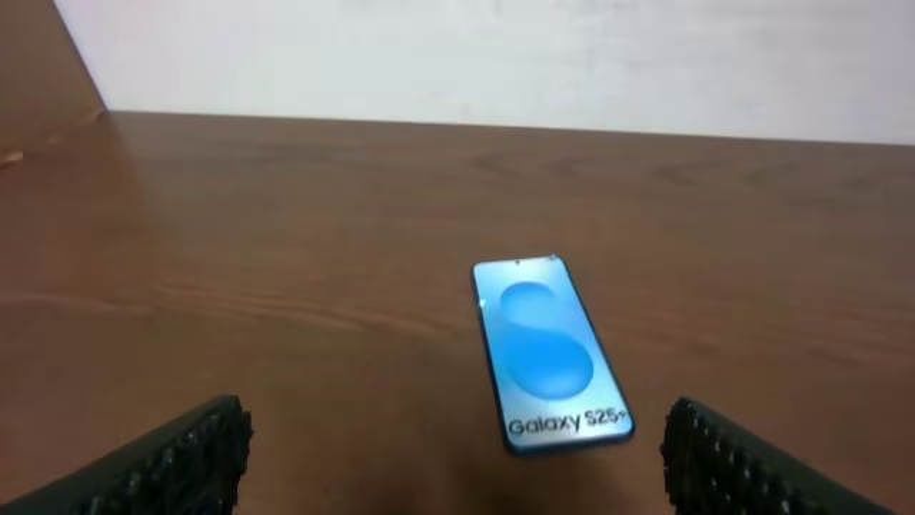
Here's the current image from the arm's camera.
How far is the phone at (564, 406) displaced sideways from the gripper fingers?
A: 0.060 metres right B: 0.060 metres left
A
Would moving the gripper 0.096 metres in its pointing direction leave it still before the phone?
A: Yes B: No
A
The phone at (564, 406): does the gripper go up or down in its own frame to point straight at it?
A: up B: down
B
